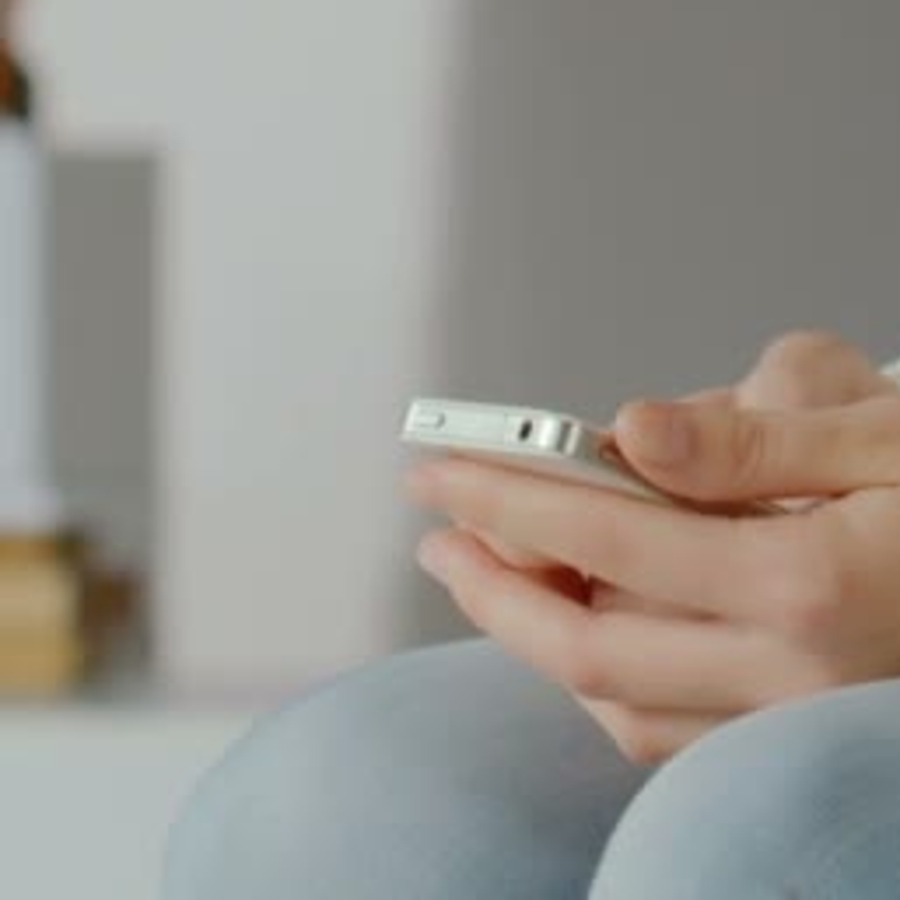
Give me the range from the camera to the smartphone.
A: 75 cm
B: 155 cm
B

